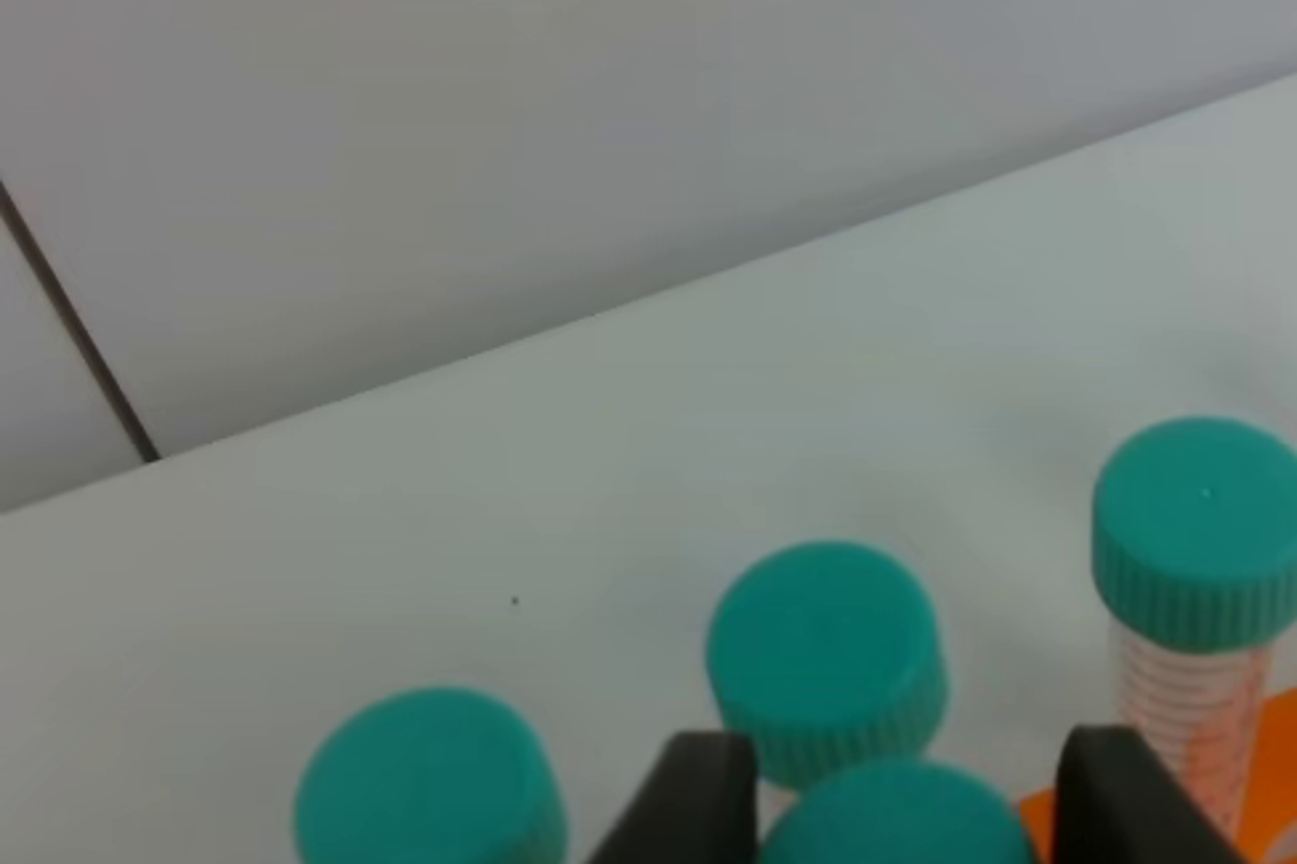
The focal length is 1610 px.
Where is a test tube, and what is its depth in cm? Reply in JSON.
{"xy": [1207, 517], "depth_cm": 12.5}
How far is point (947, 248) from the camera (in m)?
0.387
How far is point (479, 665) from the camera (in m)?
0.301
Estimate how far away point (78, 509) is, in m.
0.340
